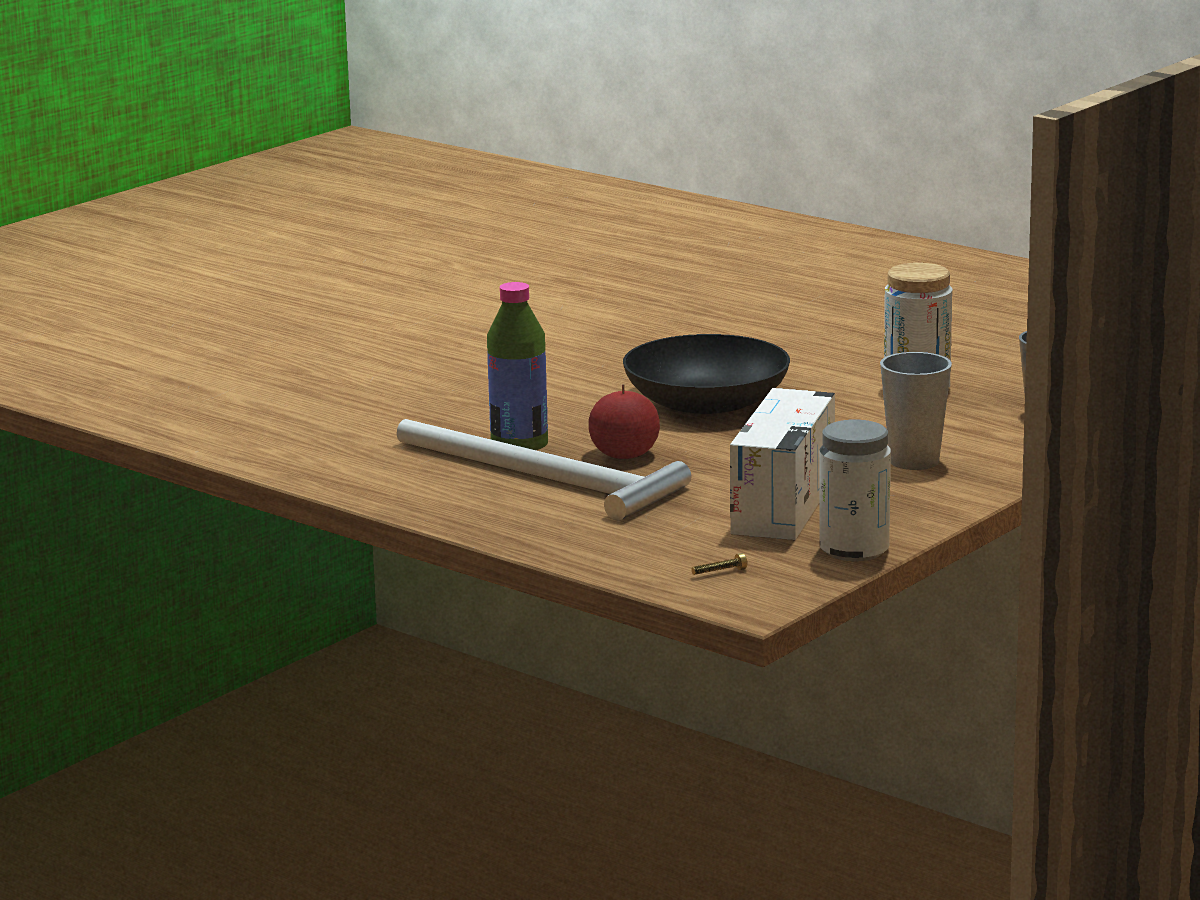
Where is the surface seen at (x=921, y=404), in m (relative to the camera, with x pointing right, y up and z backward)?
(0.320, 0.045, -2.980)

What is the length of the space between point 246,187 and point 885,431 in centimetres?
154.8

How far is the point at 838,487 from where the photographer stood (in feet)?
9.069

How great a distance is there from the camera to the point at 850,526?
2773 millimetres

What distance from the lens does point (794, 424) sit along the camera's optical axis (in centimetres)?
287.5

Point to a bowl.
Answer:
(706, 371)

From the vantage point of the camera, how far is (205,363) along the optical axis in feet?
11.078

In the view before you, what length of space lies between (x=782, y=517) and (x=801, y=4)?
3.797 feet

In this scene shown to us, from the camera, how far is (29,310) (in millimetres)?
3578

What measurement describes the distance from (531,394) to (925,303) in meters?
0.439

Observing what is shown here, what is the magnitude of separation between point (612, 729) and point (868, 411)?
4.044 ft

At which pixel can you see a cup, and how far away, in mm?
(915, 407), 2981 mm

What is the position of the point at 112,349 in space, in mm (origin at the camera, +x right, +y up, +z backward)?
(-559, 115, -3431)

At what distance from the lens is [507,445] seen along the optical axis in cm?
303.1

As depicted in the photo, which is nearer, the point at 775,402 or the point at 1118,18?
the point at 775,402

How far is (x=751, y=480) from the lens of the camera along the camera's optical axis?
2834mm

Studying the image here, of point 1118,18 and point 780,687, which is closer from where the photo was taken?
point 1118,18

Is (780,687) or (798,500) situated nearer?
(798,500)

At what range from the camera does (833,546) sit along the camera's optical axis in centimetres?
278.8
